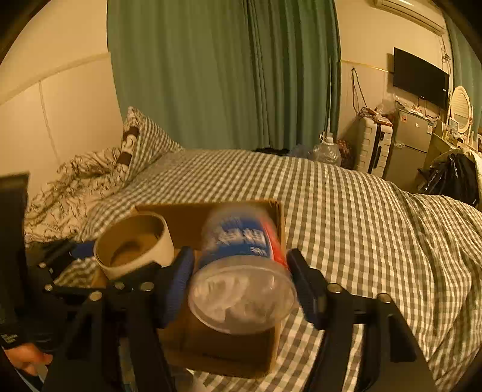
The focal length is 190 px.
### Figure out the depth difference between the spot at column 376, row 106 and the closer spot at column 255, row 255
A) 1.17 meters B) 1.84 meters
A)

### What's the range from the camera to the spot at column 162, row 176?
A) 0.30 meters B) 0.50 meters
B)

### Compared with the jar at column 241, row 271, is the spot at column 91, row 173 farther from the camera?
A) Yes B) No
A)

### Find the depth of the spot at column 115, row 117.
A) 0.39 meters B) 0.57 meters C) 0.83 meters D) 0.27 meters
B)

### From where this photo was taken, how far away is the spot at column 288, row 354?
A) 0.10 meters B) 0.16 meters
B)

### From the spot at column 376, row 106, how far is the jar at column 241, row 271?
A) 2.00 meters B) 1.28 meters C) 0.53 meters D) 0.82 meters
A)

